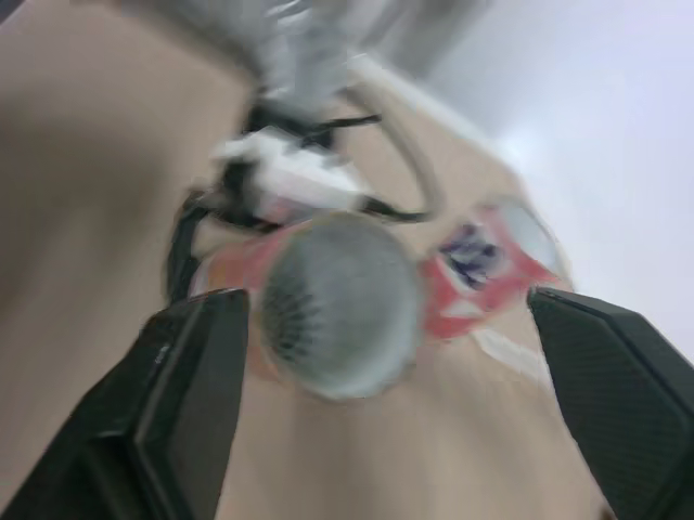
Checking the spot at pixel (471, 249) against the spot at pixel (174, 354), the farther from the camera turns out to be the spot at pixel (471, 249).
The distance between the lens and the spot at pixel (668, 384) is 6 cm.
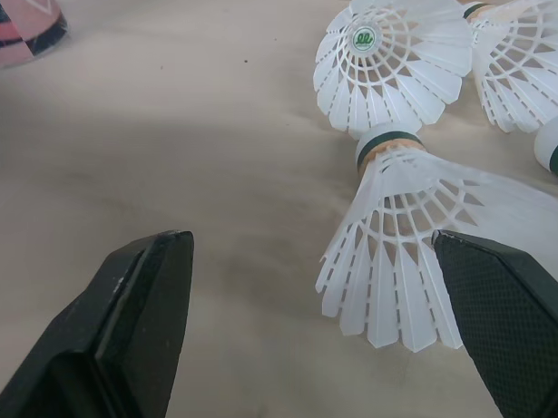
Checking the spot at pixel (532, 53) against the spot at pixel (254, 318), the farther from the camera turns out to be the spot at pixel (532, 53).
The distance between the lens and the spot at pixel (509, 387) is 7 cm.
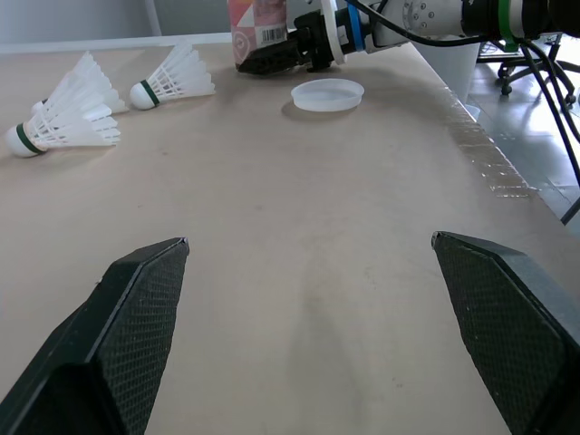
Checking the spot at pixel (235, 239) against the spot at pixel (424, 147), the farther from the camera turns out to be the spot at pixel (424, 147).
The distance between the lens and the spot at pixel (228, 410) is 13 cm.
